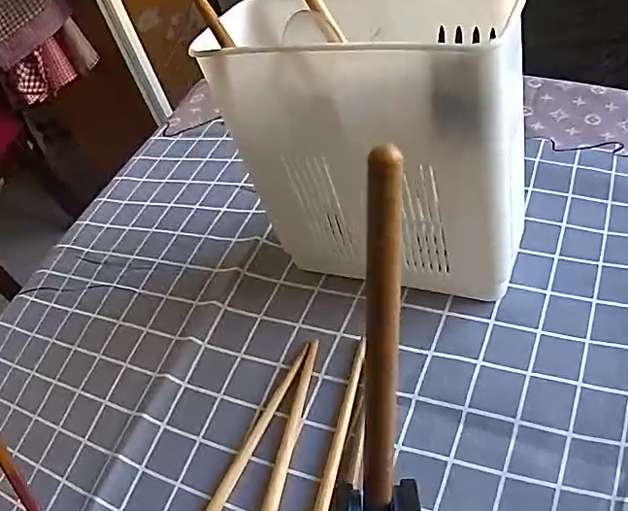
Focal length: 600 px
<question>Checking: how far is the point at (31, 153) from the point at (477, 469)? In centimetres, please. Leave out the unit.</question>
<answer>159.5</answer>
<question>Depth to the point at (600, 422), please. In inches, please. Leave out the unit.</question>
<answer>9.8</answer>
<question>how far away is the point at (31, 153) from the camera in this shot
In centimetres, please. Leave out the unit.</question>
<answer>153.3</answer>
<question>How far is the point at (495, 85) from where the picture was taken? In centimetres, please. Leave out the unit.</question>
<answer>21.5</answer>
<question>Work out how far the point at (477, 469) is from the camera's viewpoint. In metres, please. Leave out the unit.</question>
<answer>0.252</answer>
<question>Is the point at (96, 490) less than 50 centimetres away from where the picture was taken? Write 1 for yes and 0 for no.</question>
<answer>1</answer>
